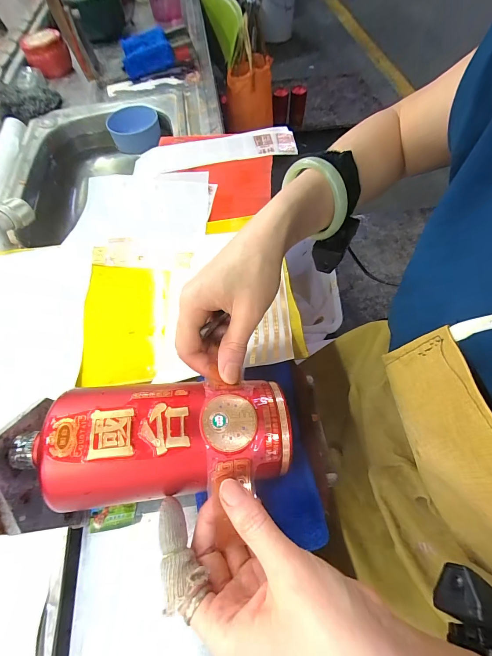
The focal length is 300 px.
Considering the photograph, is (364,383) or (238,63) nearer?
(364,383)

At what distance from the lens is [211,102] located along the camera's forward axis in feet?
2.21

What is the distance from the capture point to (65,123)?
2.219ft

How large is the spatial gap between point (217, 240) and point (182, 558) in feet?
1.23

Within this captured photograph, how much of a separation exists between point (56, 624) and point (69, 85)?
106.3 cm

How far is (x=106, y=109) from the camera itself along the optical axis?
69.9cm

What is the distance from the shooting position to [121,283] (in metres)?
0.42

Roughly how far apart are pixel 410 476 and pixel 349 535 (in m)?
0.16

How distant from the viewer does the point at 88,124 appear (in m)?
0.69

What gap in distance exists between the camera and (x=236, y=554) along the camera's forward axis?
8.33 inches

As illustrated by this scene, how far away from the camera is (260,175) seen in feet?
1.73

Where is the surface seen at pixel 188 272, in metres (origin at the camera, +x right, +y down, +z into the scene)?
(-0.081, -0.079, 0.424)

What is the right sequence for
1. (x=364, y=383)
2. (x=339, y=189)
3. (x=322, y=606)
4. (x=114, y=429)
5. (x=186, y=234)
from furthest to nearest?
(x=186, y=234) > (x=364, y=383) > (x=339, y=189) > (x=114, y=429) > (x=322, y=606)

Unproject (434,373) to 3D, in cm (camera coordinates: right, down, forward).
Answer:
(11.7, 2.8, 18.6)

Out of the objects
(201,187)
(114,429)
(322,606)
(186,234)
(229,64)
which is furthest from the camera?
(229,64)

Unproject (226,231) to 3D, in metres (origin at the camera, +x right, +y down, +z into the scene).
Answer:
(-0.029, -0.146, 0.452)

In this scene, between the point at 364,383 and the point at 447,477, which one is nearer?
the point at 447,477

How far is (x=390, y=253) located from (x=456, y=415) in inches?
47.89

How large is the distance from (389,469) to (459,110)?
1.037ft

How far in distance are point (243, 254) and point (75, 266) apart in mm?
361

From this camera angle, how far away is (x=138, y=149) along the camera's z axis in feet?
2.29

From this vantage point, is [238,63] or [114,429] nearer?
[114,429]

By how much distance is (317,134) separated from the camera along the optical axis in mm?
1888
